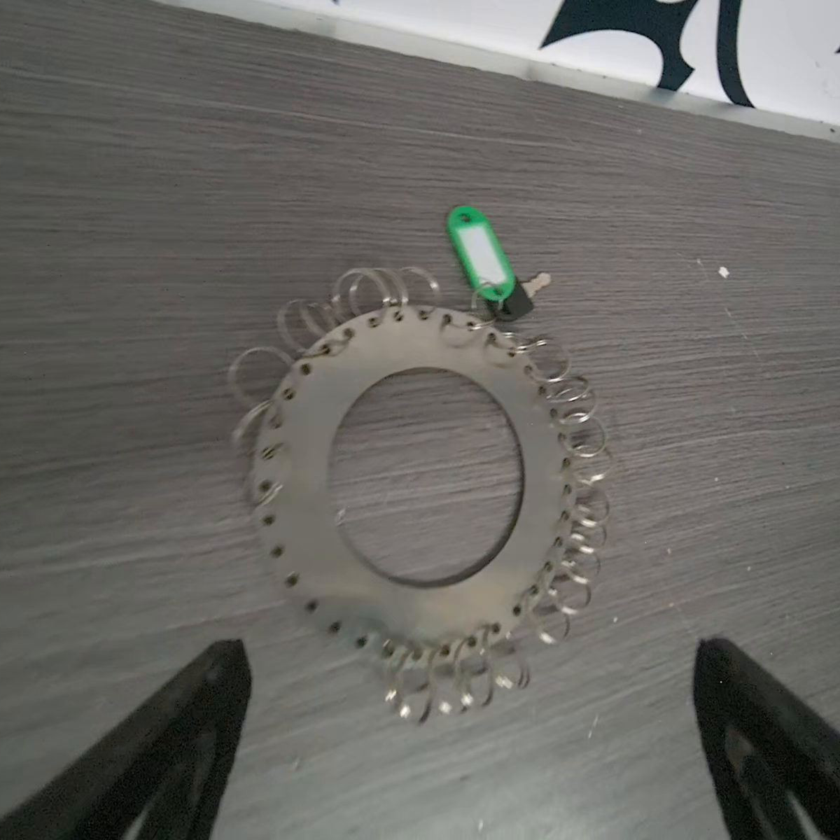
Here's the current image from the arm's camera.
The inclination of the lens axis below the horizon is 72°.
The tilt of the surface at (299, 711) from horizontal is 0°.
